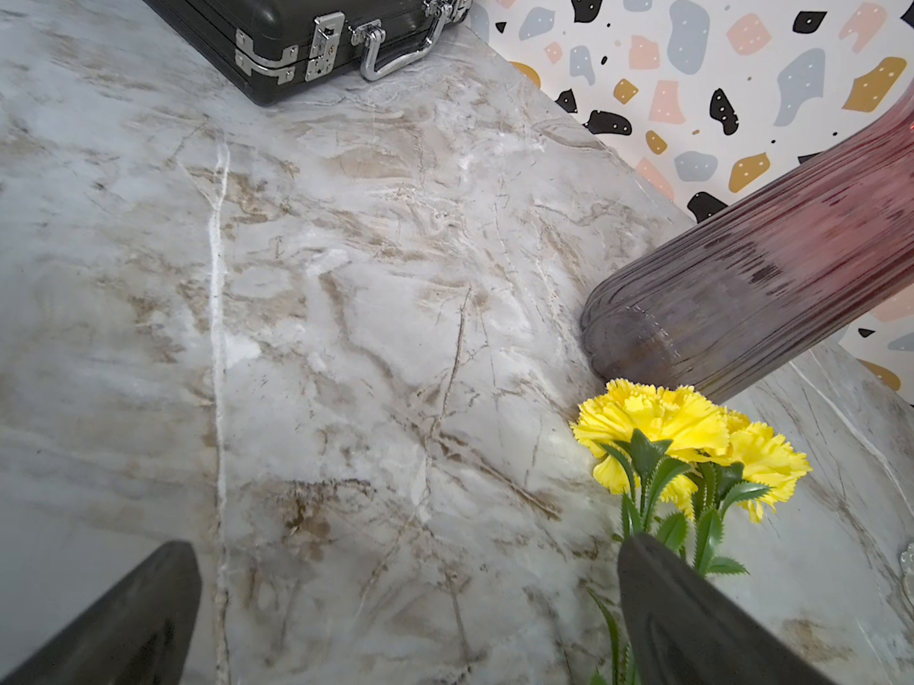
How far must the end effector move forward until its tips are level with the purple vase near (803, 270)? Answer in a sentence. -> The forward offset of the purple vase near (803, 270) from the gripper's fingertips along the gripper's axis is 5.4 in.
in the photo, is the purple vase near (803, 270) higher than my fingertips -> Yes.
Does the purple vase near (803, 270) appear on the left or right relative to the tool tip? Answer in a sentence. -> Compared with the jaws, the purple vase near (803, 270) is off to the right.
